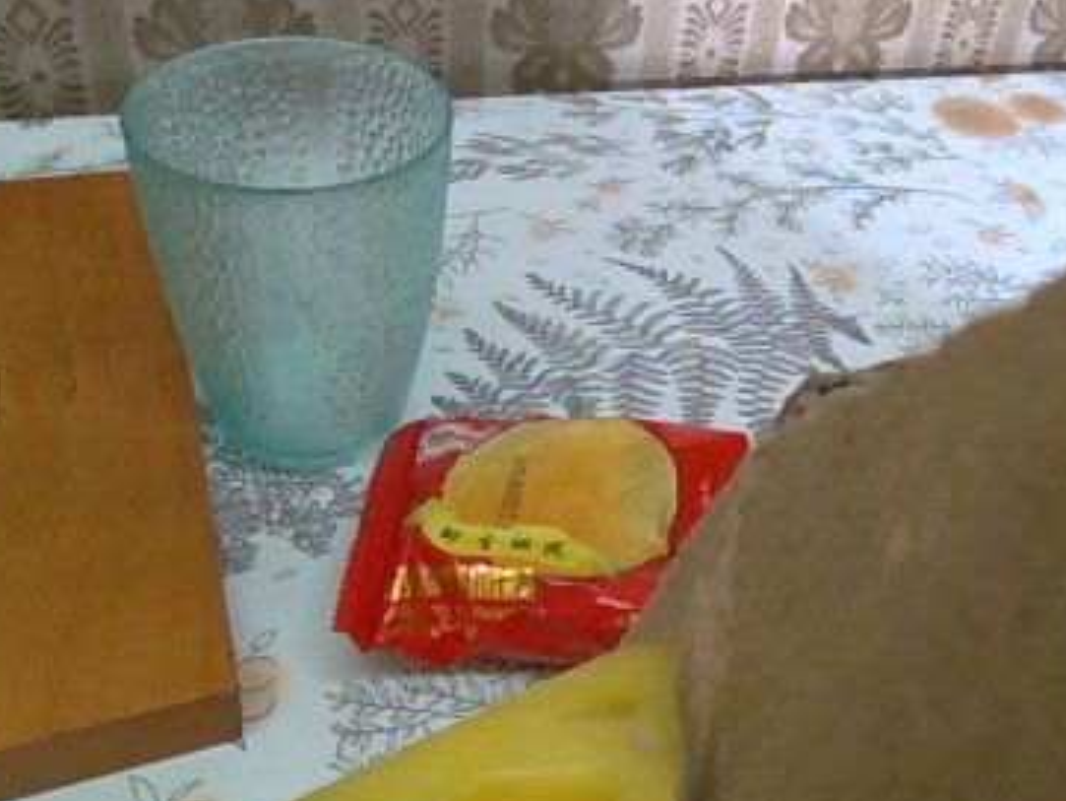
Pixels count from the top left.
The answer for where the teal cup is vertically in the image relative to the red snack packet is up.
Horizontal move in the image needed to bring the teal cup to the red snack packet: right.
